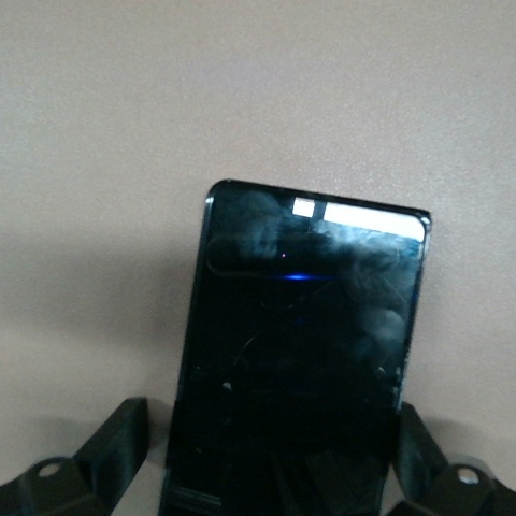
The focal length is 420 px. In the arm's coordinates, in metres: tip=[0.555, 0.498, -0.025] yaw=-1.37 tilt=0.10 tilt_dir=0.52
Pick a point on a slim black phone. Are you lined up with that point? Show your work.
Slim black phone: at (283, 429)
Going straight down, the gripper lands at: (272, 411)
Offset right in the image ≈ 0.006 m
Offset up in the image ≈ 0.007 m (measured in the arm's xy plane; from this camera angle, the point appears below the landing spot)
Image right, in the arm's axes = (cos(yaw), sin(yaw)) = (cos(-1.37), sin(-1.37)) = (0.199, -0.980)
Image up, in the arm's axes = (-sin(yaw), cos(yaw)) = (0.980, 0.199)
Move = offset right × image right + offset up × image up = 0.006 × (0.199, -0.980) + 0.007 × (0.980, 0.199) = (0.008, -0.004) m
Target = tip + move = (0.555, 0.498) + (0.008, -0.004) = (0.563, 0.494) m
Length of the move = √(0.008² + (-0.004)²) = 0.009 m
Lined up (within 0.02 m)? 0.009 < 0.02, so yes
